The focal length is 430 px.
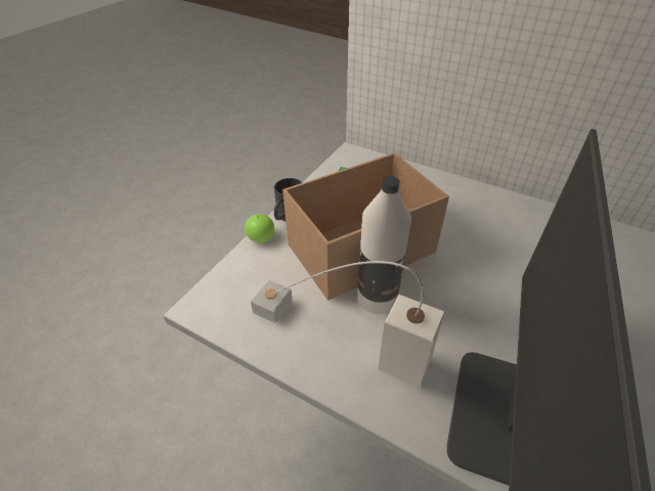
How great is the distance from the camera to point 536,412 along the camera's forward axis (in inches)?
21.76

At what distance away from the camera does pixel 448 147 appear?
1262mm

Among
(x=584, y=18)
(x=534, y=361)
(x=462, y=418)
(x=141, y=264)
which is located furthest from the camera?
(x=141, y=264)

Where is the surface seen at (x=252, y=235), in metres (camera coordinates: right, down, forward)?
(-0.180, -0.023, 1.027)

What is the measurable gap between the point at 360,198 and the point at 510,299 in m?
0.42

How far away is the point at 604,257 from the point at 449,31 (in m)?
0.82

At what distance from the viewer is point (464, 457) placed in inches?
27.12

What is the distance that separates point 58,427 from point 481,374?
1382mm

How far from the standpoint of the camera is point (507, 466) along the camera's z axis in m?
0.68

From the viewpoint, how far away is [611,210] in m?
1.13

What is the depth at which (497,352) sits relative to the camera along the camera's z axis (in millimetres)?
838

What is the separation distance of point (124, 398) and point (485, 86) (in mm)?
1509

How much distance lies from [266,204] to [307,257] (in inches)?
53.45

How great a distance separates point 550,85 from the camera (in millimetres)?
1026

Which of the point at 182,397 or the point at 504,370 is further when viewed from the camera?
the point at 182,397

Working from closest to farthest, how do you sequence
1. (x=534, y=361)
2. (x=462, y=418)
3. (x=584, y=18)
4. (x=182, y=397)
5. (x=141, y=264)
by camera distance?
(x=534, y=361) < (x=462, y=418) < (x=584, y=18) < (x=182, y=397) < (x=141, y=264)

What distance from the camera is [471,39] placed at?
3.451 feet

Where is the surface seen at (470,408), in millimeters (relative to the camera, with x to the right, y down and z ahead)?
(249, 284, 747)

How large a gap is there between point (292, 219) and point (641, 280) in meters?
0.80

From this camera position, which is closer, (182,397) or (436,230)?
(436,230)

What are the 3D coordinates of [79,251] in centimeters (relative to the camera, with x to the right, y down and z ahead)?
(-116.8, 2.6, 201.8)

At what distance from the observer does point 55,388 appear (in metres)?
1.52

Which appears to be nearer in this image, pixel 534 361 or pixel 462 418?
pixel 534 361
